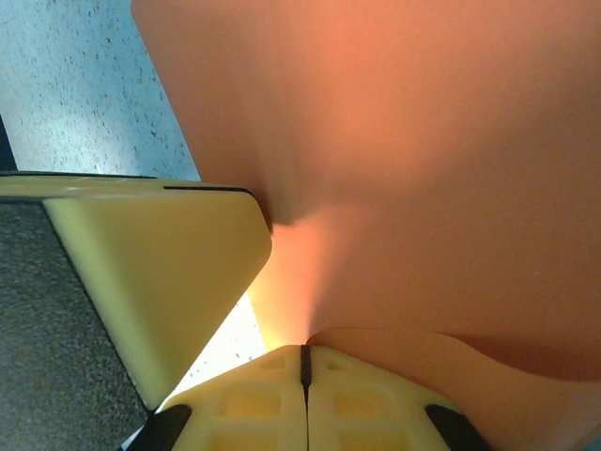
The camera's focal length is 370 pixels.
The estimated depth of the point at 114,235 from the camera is 5.1 cm.
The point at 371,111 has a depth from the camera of 6.4 cm.
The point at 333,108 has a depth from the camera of 7.0 cm.
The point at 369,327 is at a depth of 7.8 cm.
